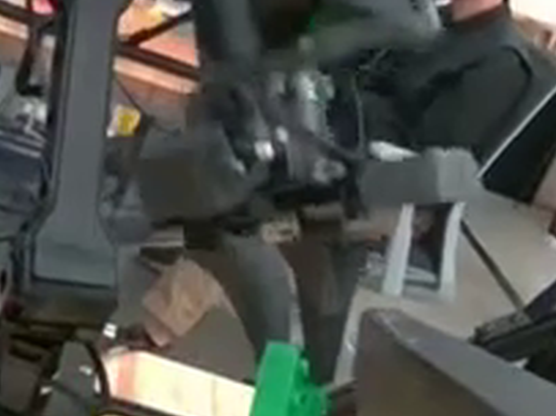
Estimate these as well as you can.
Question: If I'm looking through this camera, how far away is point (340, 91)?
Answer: About 0.423 m

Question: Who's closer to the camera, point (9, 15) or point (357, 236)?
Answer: Point (357, 236)

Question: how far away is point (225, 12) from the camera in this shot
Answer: About 0.421 m

